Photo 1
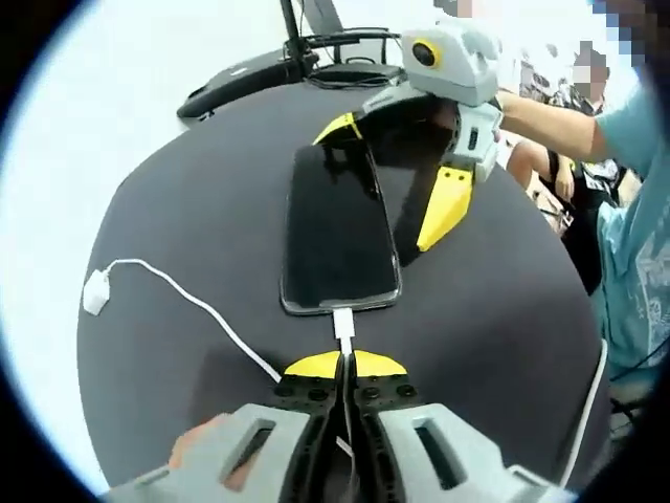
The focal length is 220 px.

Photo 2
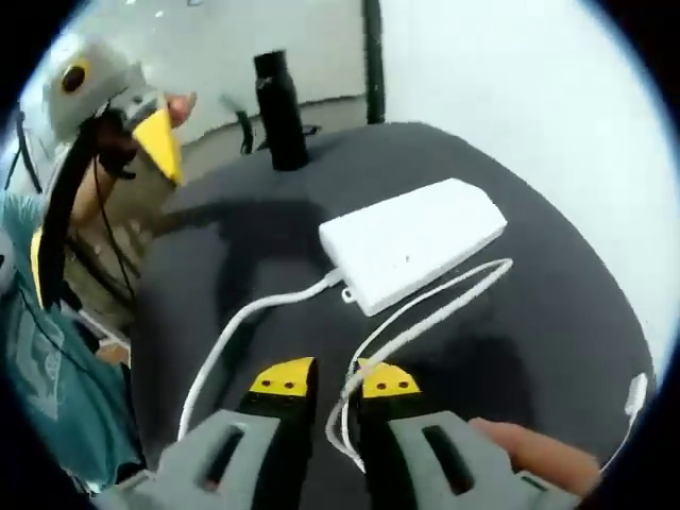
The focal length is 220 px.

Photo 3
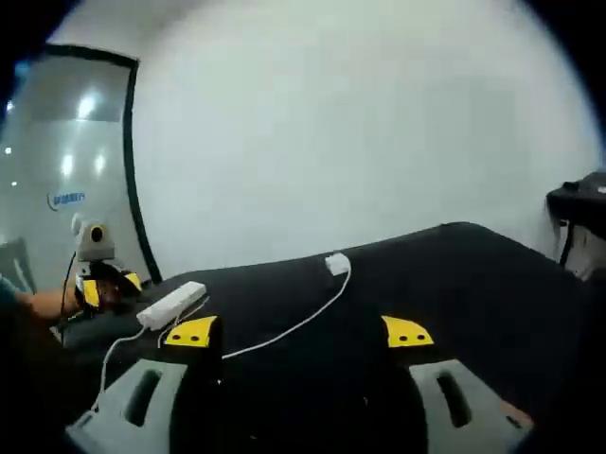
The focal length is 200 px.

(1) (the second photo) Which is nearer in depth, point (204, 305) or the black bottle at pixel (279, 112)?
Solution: point (204, 305)
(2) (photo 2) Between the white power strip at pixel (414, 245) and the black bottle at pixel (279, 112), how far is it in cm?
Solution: about 28.7 centimeters
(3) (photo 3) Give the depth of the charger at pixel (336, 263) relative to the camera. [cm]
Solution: about 41.2 centimeters
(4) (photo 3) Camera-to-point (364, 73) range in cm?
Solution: about 43.8 centimeters
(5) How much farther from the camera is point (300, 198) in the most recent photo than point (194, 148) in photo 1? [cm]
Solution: 28.3 centimeters
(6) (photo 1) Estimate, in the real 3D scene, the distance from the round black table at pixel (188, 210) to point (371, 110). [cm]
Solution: about 22.3 centimeters
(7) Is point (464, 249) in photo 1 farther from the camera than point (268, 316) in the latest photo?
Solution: no
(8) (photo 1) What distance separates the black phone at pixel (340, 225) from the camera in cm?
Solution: about 15.5 centimeters
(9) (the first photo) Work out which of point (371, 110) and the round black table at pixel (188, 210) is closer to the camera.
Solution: point (371, 110)
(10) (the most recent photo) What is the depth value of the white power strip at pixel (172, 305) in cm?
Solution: about 37.8 centimeters
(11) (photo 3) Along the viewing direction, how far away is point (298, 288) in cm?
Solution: about 39.6 centimeters
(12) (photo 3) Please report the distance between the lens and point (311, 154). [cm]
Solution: about 54.5 centimeters
